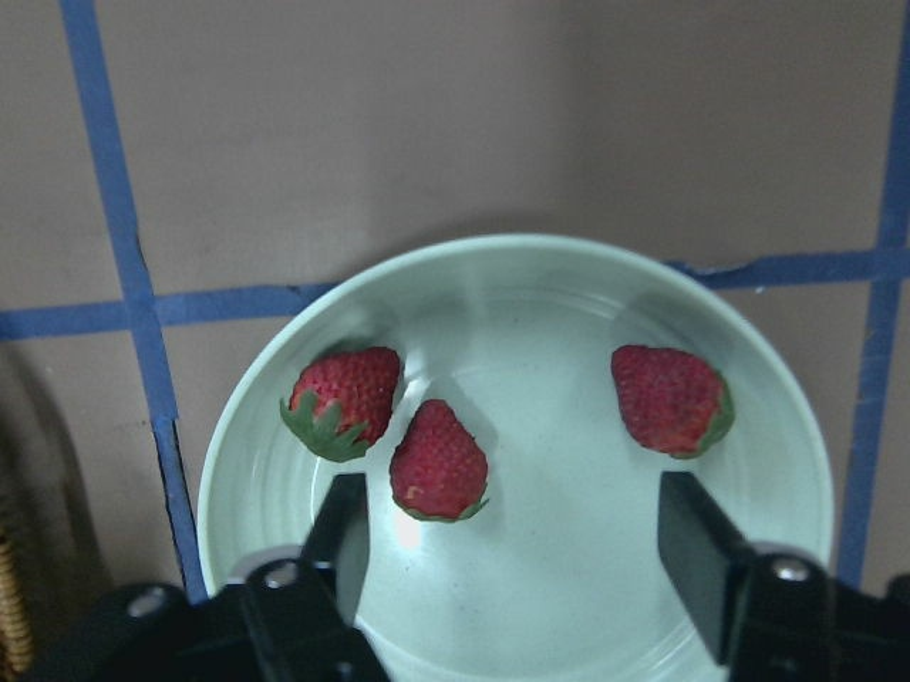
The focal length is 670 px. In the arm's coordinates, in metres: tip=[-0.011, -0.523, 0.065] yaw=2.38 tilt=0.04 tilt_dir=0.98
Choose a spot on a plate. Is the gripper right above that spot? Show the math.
Plate: pixel (545, 588)
Where the gripper would land: (504, 412)
Error right in the image ≈ 0.015 m
Error up in the image ≈ -0.066 m
Image right, in the arm's axes = (cos(yaw), sin(yaw)) = (cos(2.38), sin(2.38)) = (-0.724, 0.690)
Image up, in the arm's axes = (-sin(yaw), cos(yaw)) = (-0.690, -0.724)
Move = error right × image right + error up × image up = 0.015 × (-0.724, 0.690) + (-0.066) × (-0.690, -0.724) = (0.035, 0.058) m
Goal = tip + move = (-0.011, -0.523) + (0.035, 0.058) = (0.024, -0.465) m
Distance to move = √(0.035² + 0.058²) = 0.068 m
Lined up (within 0.02 m)? 0.068 ≥ 0.02, so no
